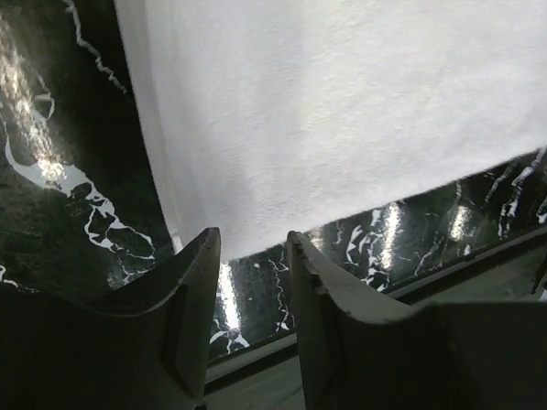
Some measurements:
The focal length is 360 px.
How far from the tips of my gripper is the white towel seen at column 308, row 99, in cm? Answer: 7.4 cm
